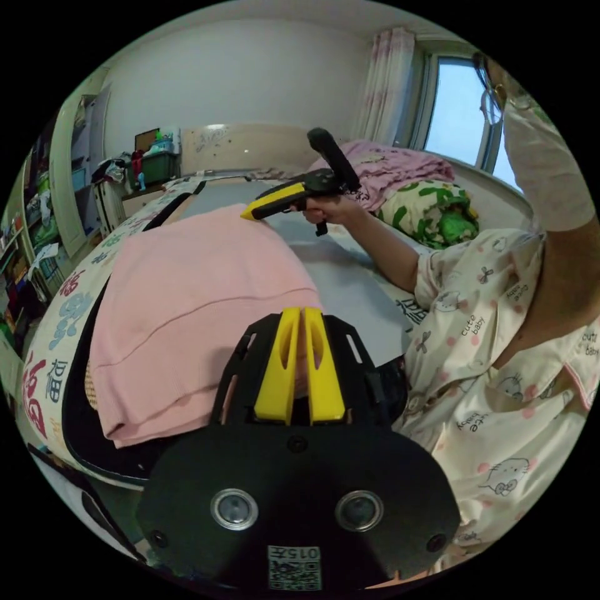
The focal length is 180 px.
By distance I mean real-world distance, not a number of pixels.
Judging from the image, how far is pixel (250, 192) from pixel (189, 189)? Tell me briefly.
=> It comes to 27.3 inches.
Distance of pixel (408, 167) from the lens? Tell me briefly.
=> 30.6 inches, roughly.
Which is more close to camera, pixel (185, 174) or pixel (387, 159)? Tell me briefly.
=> The closer one is pixel (387, 159).
